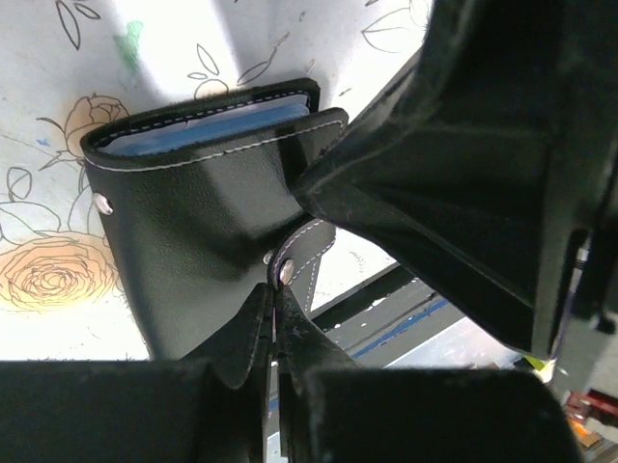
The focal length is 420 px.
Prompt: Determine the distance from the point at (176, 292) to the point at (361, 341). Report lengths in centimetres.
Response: around 19.7 centimetres

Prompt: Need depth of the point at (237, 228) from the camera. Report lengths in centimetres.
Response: around 13.0 centimetres

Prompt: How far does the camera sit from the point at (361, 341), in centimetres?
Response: around 30.4 centimetres

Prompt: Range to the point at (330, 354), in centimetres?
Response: around 8.3 centimetres

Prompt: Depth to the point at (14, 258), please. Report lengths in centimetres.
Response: around 11.7 centimetres

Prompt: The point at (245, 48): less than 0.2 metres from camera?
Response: yep

